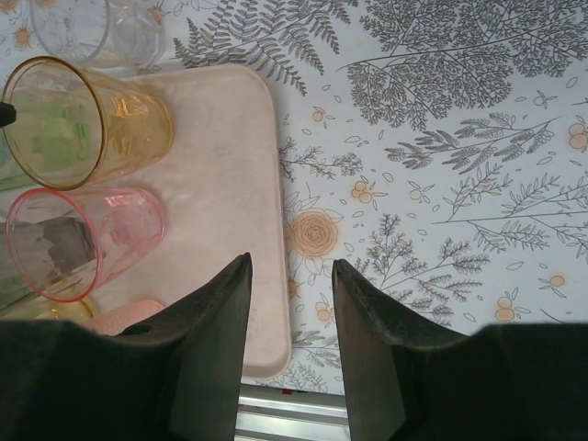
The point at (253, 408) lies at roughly 354 mm from the camera.
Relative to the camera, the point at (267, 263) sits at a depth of 309 mm.
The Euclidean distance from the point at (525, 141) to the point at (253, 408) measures 330 mm.
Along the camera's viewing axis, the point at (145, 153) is 273 mm out.
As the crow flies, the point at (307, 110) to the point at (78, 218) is 223 mm.
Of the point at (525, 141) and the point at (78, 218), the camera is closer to the point at (525, 141).
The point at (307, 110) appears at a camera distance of 276 mm.
